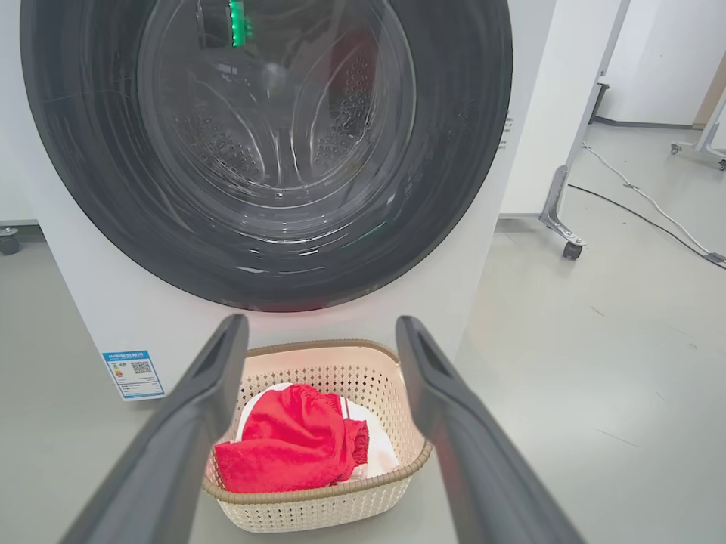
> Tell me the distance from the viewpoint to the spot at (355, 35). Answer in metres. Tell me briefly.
About 0.396 metres.
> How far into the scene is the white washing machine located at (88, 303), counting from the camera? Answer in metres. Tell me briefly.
0.466 metres, roughly.
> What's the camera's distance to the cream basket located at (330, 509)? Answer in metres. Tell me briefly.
I'd say 0.398 metres.
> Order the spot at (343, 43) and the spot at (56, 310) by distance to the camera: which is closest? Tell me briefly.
That would be the spot at (343, 43).
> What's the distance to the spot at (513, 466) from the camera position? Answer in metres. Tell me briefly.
Looks like 0.061 metres.
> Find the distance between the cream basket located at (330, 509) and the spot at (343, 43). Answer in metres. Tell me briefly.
Estimated: 0.508 metres.
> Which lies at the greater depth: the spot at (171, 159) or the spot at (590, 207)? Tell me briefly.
The spot at (590, 207) sits farther back.
